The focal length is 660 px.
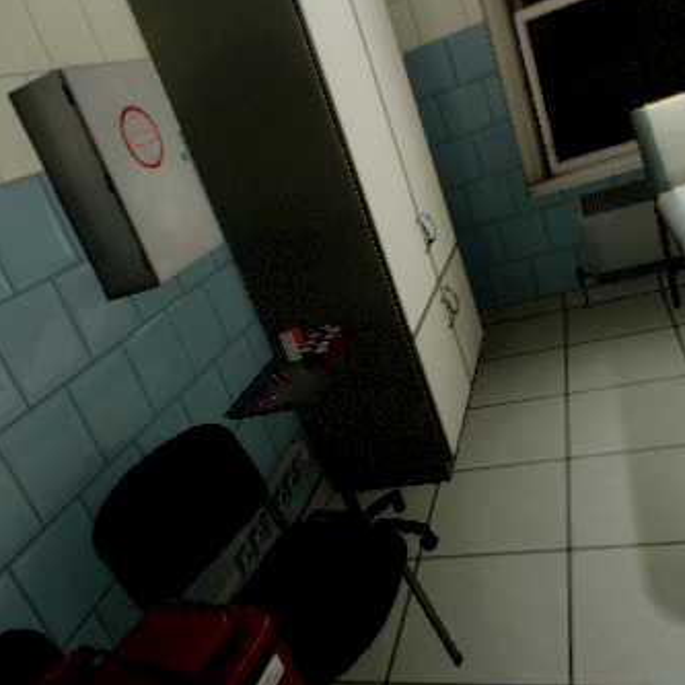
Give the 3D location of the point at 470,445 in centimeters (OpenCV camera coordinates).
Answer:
(54, 44, 284)

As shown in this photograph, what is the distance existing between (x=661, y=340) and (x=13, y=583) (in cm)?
283

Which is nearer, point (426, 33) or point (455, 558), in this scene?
point (455, 558)

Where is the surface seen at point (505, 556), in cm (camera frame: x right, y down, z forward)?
(53, 70, 217)

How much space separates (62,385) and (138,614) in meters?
0.64

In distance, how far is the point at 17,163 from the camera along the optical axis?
1.65 m

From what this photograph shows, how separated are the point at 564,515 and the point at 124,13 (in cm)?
225

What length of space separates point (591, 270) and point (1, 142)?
292 centimetres

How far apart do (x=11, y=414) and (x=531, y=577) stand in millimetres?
1555

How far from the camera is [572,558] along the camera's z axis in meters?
2.06

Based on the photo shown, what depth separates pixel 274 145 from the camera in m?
2.24

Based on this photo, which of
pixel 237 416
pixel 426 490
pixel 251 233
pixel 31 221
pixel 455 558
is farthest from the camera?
pixel 426 490

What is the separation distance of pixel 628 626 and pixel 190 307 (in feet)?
5.27

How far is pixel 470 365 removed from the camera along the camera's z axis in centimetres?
316

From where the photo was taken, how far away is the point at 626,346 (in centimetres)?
317

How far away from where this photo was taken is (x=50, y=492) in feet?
5.10

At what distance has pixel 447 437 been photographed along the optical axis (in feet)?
8.42

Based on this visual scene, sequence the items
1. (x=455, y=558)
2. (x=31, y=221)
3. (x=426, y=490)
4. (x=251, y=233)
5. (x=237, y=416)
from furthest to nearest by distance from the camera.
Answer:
(x=426, y=490) > (x=251, y=233) > (x=455, y=558) > (x=237, y=416) > (x=31, y=221)

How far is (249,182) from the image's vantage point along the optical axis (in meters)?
2.32

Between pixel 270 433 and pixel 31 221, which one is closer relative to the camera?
pixel 31 221

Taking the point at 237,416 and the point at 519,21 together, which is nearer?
the point at 237,416

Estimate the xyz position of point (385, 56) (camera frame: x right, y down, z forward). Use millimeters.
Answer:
(184, -1241, 2859)

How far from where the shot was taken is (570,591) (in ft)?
6.38
